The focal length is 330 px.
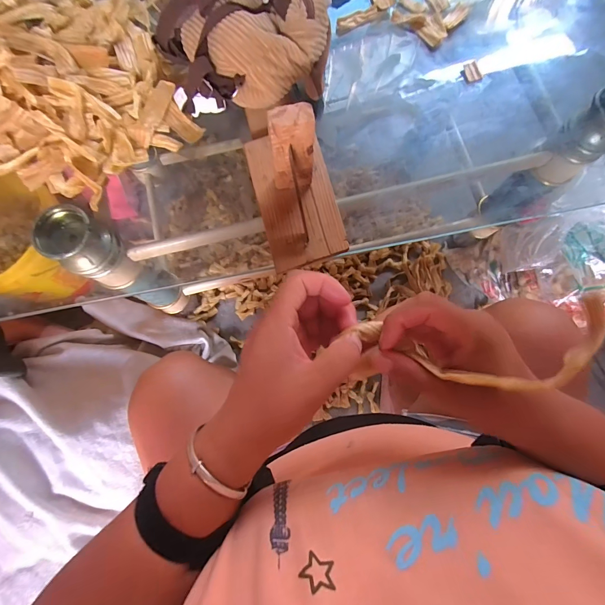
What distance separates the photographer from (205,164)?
0.921m

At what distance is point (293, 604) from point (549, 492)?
0.174 metres

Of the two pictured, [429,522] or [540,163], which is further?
[540,163]

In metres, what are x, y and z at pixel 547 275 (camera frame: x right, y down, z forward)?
(0.483, -0.054, 0.649)

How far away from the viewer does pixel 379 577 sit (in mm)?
191

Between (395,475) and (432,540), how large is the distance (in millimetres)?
49

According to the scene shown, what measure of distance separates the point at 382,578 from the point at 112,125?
52.9 cm

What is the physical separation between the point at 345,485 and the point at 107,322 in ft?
2.420

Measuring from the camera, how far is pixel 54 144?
1.369ft

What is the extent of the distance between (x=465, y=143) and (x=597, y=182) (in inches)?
13.75

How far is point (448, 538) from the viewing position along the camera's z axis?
0.670 feet

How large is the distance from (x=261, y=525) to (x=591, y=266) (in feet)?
2.460

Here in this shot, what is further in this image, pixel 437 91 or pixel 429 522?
pixel 437 91

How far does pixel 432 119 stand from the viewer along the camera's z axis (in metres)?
0.448

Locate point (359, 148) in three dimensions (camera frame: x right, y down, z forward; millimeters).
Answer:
(156, -419, 894)

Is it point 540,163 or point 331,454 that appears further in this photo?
point 540,163

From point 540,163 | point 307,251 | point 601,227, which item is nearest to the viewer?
point 307,251

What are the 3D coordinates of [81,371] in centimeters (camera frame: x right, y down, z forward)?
(-46.2, 14.3, 68.8)

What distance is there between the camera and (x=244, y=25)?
357 millimetres

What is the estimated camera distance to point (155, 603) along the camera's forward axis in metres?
0.209

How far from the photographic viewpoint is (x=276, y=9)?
1.205 feet

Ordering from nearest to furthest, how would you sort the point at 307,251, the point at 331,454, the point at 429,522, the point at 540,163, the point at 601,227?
1. the point at 429,522
2. the point at 331,454
3. the point at 307,251
4. the point at 540,163
5. the point at 601,227

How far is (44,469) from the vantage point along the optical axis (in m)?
0.590
